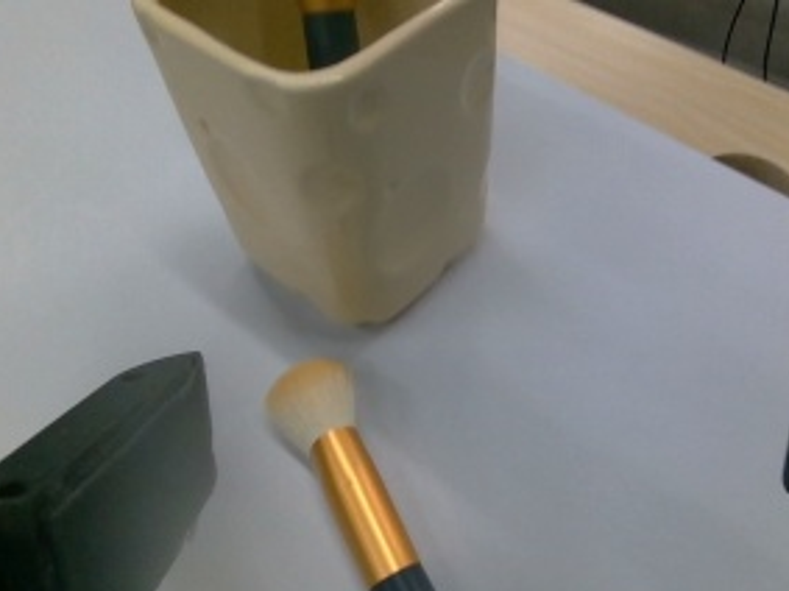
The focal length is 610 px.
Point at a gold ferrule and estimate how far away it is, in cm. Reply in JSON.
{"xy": [366, 519], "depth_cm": 17.4}
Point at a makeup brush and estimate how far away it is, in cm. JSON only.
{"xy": [327, 37], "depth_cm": 18.6}
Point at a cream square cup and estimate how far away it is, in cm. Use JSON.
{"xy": [341, 146], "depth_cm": 15.3}
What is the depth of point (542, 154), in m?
0.281
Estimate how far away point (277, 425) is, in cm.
20.1
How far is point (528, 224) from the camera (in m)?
0.258
